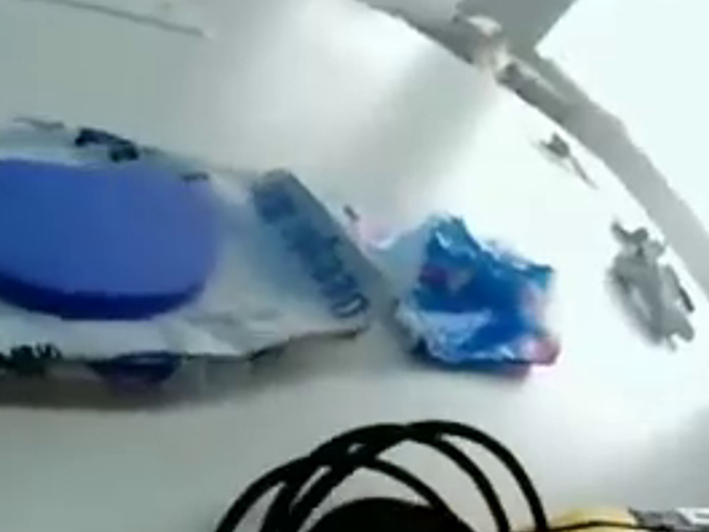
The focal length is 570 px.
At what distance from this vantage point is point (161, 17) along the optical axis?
406 mm

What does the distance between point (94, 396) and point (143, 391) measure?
0.051ft

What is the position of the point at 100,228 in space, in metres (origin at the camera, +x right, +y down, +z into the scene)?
(-0.085, -0.016, 0.180)

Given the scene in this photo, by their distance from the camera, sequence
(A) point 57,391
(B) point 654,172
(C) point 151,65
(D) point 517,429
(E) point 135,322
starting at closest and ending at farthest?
(A) point 57,391
(E) point 135,322
(D) point 517,429
(C) point 151,65
(B) point 654,172

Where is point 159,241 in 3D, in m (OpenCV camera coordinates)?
(-0.067, -0.010, 0.192)

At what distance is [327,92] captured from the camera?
18.32 inches

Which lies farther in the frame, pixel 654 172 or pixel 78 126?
pixel 654 172

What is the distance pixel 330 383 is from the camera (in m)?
0.210

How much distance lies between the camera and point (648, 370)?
514 mm

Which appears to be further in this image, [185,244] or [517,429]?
[517,429]

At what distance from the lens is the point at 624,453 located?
0.345 metres

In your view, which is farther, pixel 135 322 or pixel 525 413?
pixel 525 413

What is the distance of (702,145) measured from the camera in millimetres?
2002

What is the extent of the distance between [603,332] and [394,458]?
34.7cm

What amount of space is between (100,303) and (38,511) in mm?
66

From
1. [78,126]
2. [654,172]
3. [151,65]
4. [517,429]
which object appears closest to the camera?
[78,126]

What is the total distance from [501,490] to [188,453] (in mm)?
144

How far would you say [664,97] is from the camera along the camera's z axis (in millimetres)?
2126

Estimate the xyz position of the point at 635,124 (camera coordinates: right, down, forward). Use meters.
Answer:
(1.218, -0.680, 2.219)

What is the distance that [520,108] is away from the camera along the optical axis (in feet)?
4.150

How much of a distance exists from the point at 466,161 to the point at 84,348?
48.3cm

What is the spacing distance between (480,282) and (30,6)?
33.6cm

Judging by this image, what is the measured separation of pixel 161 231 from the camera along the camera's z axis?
0.198m
